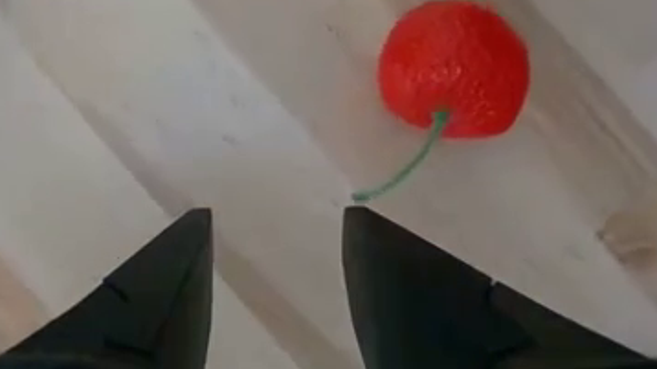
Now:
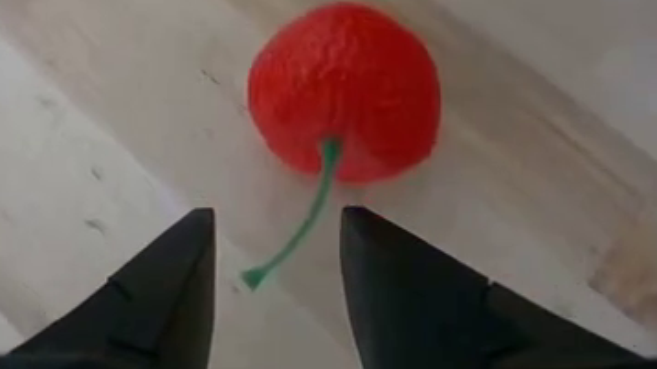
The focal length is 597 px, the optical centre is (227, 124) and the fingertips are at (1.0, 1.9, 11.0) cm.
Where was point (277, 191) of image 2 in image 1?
[382, 133]
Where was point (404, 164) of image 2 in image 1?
[494, 134]
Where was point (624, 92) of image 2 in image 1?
[655, 95]
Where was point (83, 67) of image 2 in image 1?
[230, 6]
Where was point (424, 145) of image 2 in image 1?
[509, 122]
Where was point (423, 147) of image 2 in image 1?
[507, 123]
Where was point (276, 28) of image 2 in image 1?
[400, 6]
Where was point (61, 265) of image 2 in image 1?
[200, 167]
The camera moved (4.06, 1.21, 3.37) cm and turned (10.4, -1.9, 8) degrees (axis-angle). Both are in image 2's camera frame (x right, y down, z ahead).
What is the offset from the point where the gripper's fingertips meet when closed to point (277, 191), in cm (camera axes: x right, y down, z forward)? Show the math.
Match in image 1: (382, 133)
Lens distortion: small
With the camera's turn undone = (382, 133) rotated by (-10.4, 1.9, -8) degrees = (413, 219)
Shift in x = 413 - 277 = 136 px
Pixels from centre = 413 - 227 = 186 px
Depth = (focal length * move right - pixels from centre * move ahead) / shift = (597 * 4.06 - 186 * 3.37) / 136 = (2423.82 - 626.82) / 136 = 1797 / 136 = 13.2 cm
Right of the camera = (x - centre x) * depth / focal length = (277 - 227) * 13.2 / 597 = 1.1 cm
Down from the camera = (y - centre y) * depth / focal length = (191 - 124) * 13.2 / 597 = 1.5 cm
From the fingertips = (right, down, depth) - fingertips = (1.1, 1.5, 13.2) - (1.0, 1.9, 11.0) = (0.1, -0.4, 2.2) cm
Between the fingers? no
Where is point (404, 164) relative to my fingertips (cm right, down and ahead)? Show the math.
Match in image 1: (494, 134)
Lens distortion: small
With the camera's turn undone = (494, 134) rotated by (-10.4, 1.9, -8) degrees = (529, 204)
Shift in x = 529 - 404 = 125 px
Pixels from centre = 529 - 227 = 302 px
Depth = (focal length * move right - pixels from centre * move ahead) / shift = (597 * 4.06 - 302 * 3.37) / 125 = (2423.82 - 1017.74) / 125 = 1406.08 / 125 = 11.2 cm
Right of the camera = (x - centre x) * depth / focal length = (404 - 227) * 11.2 / 597 = 3.3 cm
Down from the camera = (y - centre y) * depth / focal length = (164 - 124) * 11.2 / 597 = 0.8 cm
From the fingertips = (right, down, depth) - fingertips = (3.3, 0.8, 11.2) - (1.0, 1.9, 11.0) = (2.3, -1.1, 0.2) cm
Between the fingers? maybe
